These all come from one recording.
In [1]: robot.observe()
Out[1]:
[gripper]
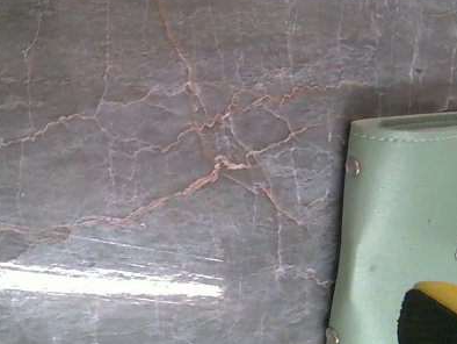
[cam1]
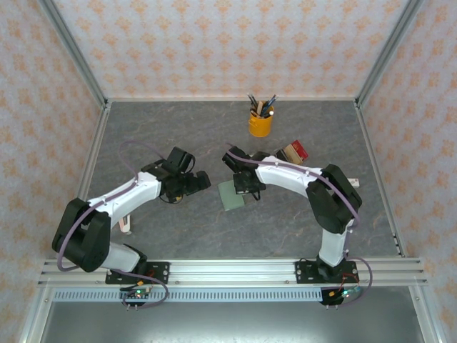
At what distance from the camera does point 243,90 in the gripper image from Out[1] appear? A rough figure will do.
15 cm
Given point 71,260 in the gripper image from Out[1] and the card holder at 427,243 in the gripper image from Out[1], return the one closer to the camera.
point 71,260 in the gripper image from Out[1]
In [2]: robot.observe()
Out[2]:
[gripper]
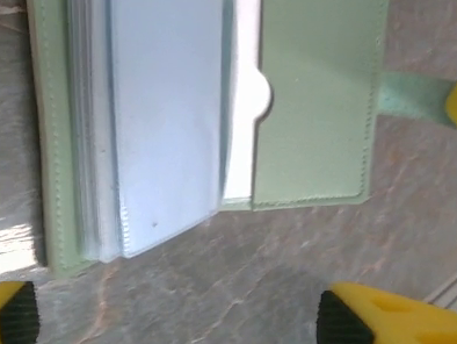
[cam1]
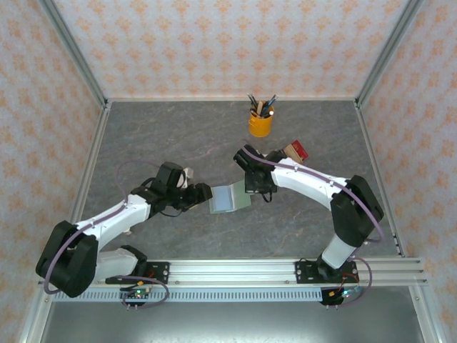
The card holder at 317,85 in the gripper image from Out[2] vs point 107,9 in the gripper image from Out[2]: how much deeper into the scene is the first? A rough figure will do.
7 cm
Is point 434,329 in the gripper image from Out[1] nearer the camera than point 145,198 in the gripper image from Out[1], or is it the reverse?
point 434,329 in the gripper image from Out[1]
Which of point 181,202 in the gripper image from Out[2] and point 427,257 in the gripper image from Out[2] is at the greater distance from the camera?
point 427,257 in the gripper image from Out[2]
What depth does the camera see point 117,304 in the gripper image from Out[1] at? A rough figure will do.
16 cm
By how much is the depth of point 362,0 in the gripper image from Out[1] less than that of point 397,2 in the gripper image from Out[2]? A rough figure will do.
15 cm
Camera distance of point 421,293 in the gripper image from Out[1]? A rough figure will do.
9 cm
